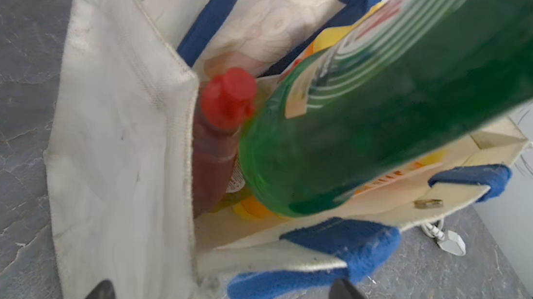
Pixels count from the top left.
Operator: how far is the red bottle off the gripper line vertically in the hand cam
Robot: up: 0.5 inches
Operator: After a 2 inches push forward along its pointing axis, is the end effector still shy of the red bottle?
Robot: yes
